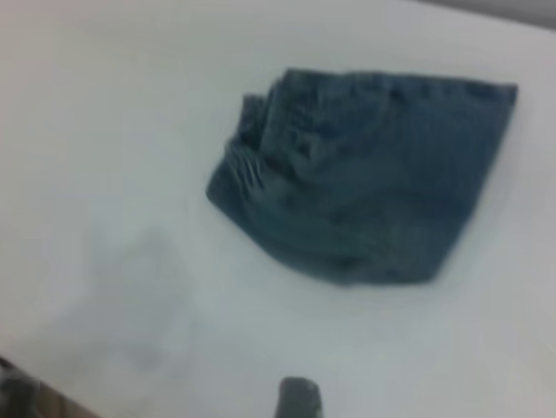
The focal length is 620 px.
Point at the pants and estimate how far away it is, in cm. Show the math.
Pixel: (367, 175)
Edge pixels: (242, 110), (475, 206)
Span in the image = √((475 − 242)² + (206 − 110)²) = 252 px
Actual span ≈ 26.0 cm
Distance = focal length × actual span / span in the image = 620 × 26.0 / 252 = 64.0 cm
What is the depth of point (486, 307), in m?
0.559
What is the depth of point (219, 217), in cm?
67.2
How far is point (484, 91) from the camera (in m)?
0.614
